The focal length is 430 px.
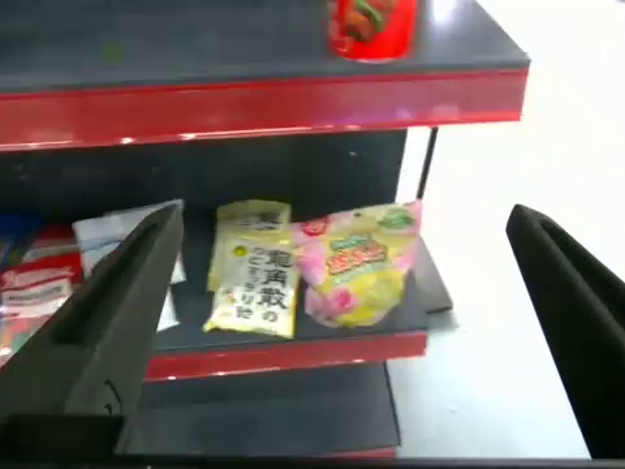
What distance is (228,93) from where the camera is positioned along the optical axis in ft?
1.009

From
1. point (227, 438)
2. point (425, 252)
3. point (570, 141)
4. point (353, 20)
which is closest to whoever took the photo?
point (353, 20)

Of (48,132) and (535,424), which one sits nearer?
(48,132)

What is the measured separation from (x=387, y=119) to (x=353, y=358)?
426 millimetres

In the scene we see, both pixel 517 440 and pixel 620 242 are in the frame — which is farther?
pixel 620 242

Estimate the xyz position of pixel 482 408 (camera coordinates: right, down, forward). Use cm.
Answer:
(44.9, 46.0, 112.7)

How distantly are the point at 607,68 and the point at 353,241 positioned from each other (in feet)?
7.448

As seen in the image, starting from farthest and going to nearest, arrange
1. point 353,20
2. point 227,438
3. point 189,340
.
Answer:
point 227,438, point 189,340, point 353,20

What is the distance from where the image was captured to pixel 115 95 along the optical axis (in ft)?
0.992

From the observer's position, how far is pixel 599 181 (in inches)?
66.34

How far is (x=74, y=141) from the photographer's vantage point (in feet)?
1.030

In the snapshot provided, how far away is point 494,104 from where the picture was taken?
13.20 inches

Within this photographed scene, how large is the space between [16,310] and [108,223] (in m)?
0.182

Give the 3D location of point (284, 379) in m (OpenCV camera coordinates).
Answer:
(-0.064, 0.341, 0.998)

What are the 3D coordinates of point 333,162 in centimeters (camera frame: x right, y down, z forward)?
(4.0, -12.9, 77.6)

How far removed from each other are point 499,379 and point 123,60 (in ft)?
3.924

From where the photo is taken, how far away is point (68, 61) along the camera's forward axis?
33.1cm

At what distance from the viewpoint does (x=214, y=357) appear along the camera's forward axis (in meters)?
0.629

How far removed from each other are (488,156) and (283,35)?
1.586 meters

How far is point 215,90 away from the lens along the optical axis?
0.306 metres

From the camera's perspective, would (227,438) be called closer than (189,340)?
No

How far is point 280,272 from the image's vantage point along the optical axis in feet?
2.257

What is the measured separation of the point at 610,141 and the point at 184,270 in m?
1.909
